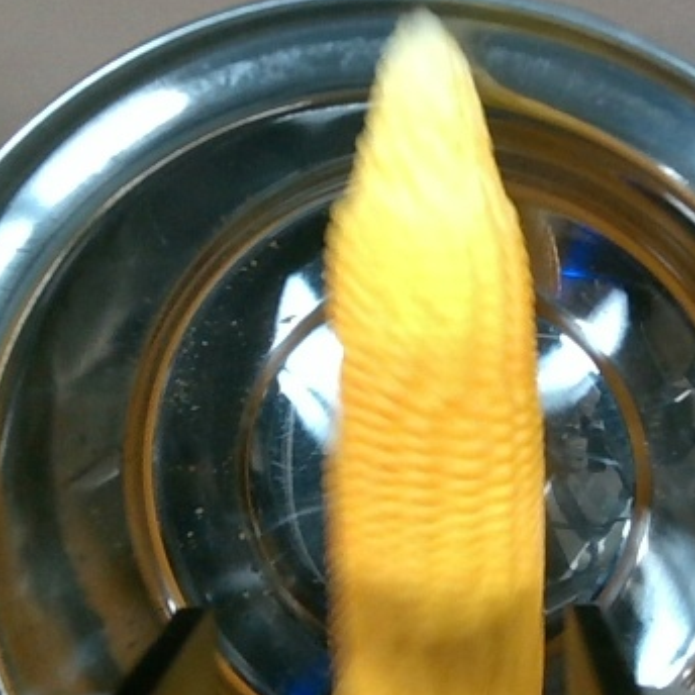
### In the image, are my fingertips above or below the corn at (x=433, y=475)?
The fingertips appear below the corn at (x=433, y=475) in the image.

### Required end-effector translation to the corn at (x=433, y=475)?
Your fingertips get to the corn at (x=433, y=475) if you move the hand 0.3 in right, 1.2 in up and 0.3 in forward.

